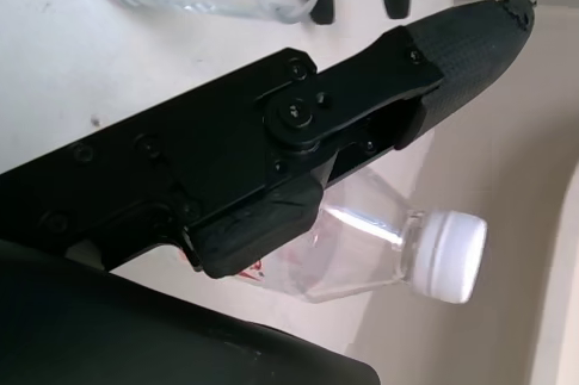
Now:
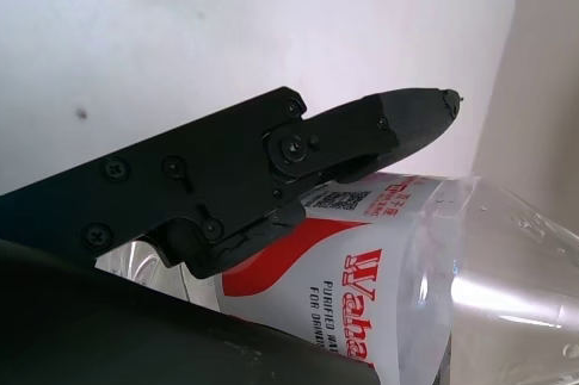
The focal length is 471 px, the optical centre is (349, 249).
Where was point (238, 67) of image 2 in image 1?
hidden
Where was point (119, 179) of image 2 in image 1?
on the gripper
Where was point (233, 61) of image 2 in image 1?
hidden
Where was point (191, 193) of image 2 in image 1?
moved
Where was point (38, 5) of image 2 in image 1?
[83, 36]
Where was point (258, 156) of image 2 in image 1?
moved
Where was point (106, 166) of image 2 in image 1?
on the gripper
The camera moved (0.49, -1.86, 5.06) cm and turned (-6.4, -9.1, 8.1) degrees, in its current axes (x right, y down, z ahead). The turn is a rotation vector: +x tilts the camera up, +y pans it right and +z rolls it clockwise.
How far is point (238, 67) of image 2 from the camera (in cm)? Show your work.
Match in image 1: hidden, so can't triangulate
Estimated depth ≈ 22.1 cm
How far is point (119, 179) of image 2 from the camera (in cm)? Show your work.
Match in image 1: it moves with the camera, so can't triangulate
Estimated depth ≈ 7.1 cm
